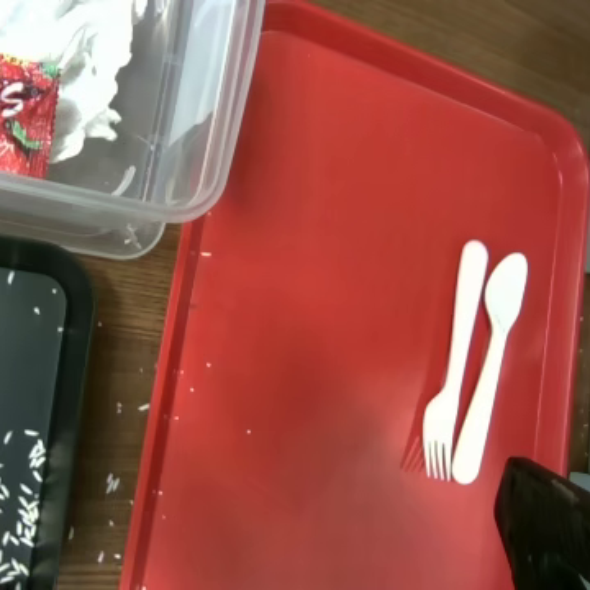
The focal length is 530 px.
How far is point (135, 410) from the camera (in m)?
0.28
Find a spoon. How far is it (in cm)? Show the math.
Location: (507, 285)
Endpoints: (466, 484), (512, 254)
Size in the image = sqrt((512 - 466)^2 + (484 - 254)^2) = 235 px
Actual size ≈ 15.7 cm
Distance = focal length * actual size / size in the image = 530 * 15.7 / 235 = 35.4 cm
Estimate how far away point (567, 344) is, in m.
0.38
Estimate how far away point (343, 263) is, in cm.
32.7
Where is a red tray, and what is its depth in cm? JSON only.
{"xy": [400, 161], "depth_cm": 34.6}
